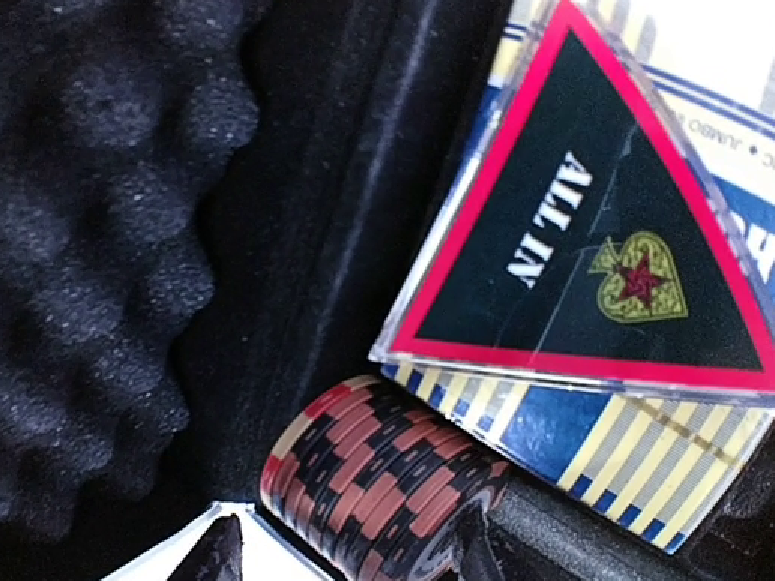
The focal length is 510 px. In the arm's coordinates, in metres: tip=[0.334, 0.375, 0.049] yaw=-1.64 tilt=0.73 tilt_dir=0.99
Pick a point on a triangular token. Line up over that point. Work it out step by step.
Triangular token: at (585, 264)
Where the gripper would land: (349, 538)
Offset right in the image ≈ 0.039 m
Offset up in the image ≈ 0.055 m
Image right, in the arm's axes = (cos(yaw), sin(yaw)) = (cos(-1.64), sin(-1.64)) = (-0.069, -0.998)
Image up, in the arm's axes = (-sin(yaw), cos(yaw)) = (0.998, -0.069)
Move = offset right × image right + offset up × image up = 0.039 × (-0.069, -0.998) + 0.055 × (0.998, -0.069) = (0.052, -0.043) m
Target = tip + move = (0.334, 0.375) + (0.052, -0.043) = (0.386, 0.332) m
Length of the move = √(0.052² + (-0.043)²) = 0.067 m
Lined up before the move (within 0.02 m)? 0.067 ≥ 0.02, so no
